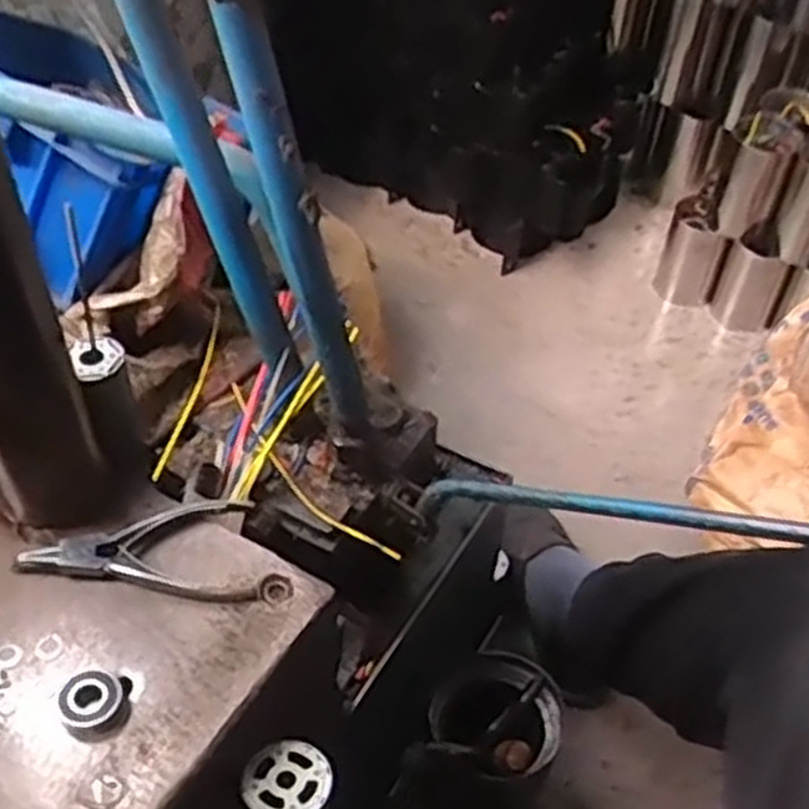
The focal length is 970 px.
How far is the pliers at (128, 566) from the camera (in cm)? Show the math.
Edges: (13, 568), (258, 597)
Physical size across the view ≈ 14.6 cm
Size in pixels = sqrt((258 - 13)^2 + (597 - 568)^2) = 247 px
Depth = focal length * physical size / size in pixels = 970 * 14.6 / 247 = 57.3 cm
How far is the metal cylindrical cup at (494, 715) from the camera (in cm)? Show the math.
Edges: (427, 715), (562, 715)
Physical size across the view ≈ 11.8 cm
Size in pixels = 562 - 427 = 135 px
Depth = focal length * physical size / size in pixels = 970 * 11.8 / 135 = 84.8 cm
